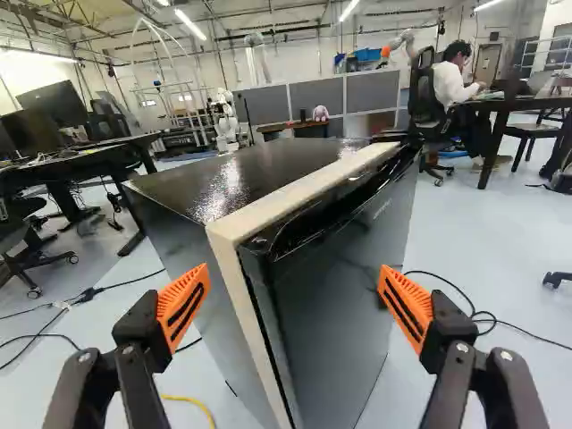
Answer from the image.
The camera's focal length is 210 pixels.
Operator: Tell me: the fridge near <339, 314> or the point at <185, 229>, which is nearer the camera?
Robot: the point at <185, 229>
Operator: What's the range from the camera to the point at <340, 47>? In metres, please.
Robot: 6.16m
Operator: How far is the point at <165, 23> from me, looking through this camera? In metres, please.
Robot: 4.92m
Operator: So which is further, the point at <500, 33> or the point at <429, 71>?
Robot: the point at <500, 33>
